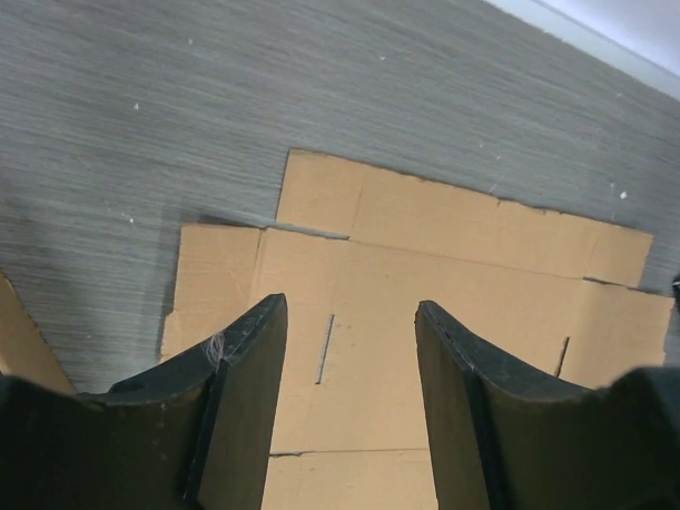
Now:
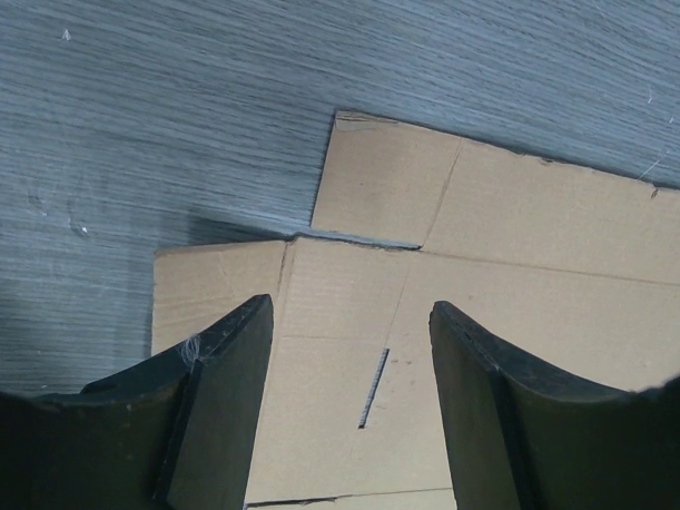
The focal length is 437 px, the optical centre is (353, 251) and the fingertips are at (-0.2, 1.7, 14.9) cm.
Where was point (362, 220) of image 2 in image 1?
[308, 217]
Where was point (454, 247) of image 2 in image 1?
[371, 238]
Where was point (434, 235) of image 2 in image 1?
[356, 229]
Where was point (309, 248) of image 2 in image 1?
[275, 236]
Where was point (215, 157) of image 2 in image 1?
[215, 176]
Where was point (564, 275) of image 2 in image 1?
[450, 261]
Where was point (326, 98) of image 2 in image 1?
[281, 142]
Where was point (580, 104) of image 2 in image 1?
[437, 147]
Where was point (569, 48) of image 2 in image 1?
[423, 115]
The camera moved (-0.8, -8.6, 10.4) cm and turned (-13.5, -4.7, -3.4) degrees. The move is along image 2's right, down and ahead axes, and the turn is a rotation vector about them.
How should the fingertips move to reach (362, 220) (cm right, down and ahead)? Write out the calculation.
Match in image 1: (308, 217)
Lens distortion: small
Corrected for the turn = (308, 217) rotated by (13.5, 4.7, 3.4) degrees = (348, 108)
Parallax in y = 108 - 220 = -112 px
Pixels from centre = 108 - 251 = -143 px
Depth = (focal length * move down - pixels from centre * move ahead) / parallax = (437 * (-8.6) - (-143) * 10.4) / (-112) = (-3758.2 - (-1487.2)) / (-112) = -2271 / (-112) = 20.3 cm
Right of the camera = (x - centre x) * depth / focal length = (362 - 353) * 20.3 / 437 = 0.4 cm
Down from the camera = (y - centre y) * depth / focal length = (220 - 251) * 20.3 / 437 = -1.4 cm
Offset = (right, down, depth) - fingertips = (0.4, -1.4, 20.3) - (-0.2, 1.7, 14.9) = (0.6, -3.1, 5.4) cm
Is that point where the fingertips would close? no
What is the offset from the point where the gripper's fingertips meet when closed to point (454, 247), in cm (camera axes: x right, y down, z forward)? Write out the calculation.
Match in image 1: (371, 238)
Lens distortion: small
Corrected for the turn = (371, 238) rotated by (13.5, 4.7, 3.4) degrees = (412, 134)
Parallax in y = 134 - 247 = -113 px
Pixels from centre = 134 - 251 = -117 px
Depth = (focal length * move down - pixels from centre * move ahead) / parallax = (437 * (-8.6) - (-117) * 10.4) / (-113) = (-3758.2 - (-1216.8)) / (-113) = -2541.4 / (-113) = 22.5 cm
Right of the camera = (x - centre x) * depth / focal length = (454 - 353) * 22.5 / 437 = 5.2 cm
Down from the camera = (y - centre y) * depth / focal length = (247 - 251) * 22.5 / 437 = -0.2 cm
Offset = (right, down, depth) - fingertips = (5.2, -0.2, 22.5) - (-0.2, 1.7, 14.9) = (5.4, -1.9, 7.6) cm
Is that point where the fingertips would close? no
